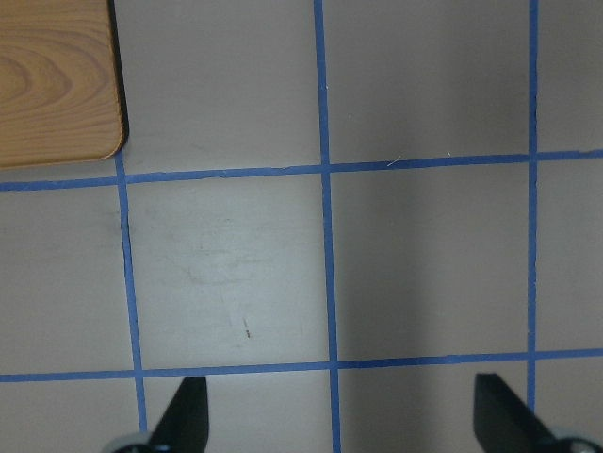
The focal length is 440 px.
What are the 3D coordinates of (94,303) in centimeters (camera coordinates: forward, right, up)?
(53.2, -25.8, -9.5)

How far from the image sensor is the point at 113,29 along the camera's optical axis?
498 millimetres

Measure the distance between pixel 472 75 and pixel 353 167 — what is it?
0.170 metres

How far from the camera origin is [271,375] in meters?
0.538

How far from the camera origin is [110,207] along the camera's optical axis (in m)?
0.519

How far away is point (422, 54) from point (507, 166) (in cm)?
16.3

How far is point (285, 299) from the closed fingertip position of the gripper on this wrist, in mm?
371

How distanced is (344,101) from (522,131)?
209mm

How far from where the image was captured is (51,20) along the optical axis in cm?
49.5

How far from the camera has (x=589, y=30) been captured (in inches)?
19.31

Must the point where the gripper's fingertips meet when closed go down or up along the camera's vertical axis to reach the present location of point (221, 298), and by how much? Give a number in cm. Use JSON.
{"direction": "down", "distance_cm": 3.0}

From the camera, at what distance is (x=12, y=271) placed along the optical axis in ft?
1.735

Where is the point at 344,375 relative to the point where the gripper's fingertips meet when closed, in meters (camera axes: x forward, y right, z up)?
(0.376, 0.036, -0.125)

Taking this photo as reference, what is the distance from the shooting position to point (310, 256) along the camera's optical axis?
52.2cm

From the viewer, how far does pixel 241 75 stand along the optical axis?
50.2 cm

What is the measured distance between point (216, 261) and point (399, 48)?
32.7 centimetres

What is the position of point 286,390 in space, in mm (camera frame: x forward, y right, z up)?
(540, -23, -203)

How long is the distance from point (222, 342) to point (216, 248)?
11.6cm

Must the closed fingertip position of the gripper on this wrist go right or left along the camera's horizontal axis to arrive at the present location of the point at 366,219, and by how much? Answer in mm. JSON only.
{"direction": "right", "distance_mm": 61}

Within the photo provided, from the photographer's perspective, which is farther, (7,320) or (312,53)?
(7,320)

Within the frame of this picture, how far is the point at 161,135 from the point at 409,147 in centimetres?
29.0

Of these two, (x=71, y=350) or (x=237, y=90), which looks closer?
(x=237, y=90)

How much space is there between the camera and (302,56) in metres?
0.499

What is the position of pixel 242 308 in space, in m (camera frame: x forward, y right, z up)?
(0.530, -0.077, -0.100)
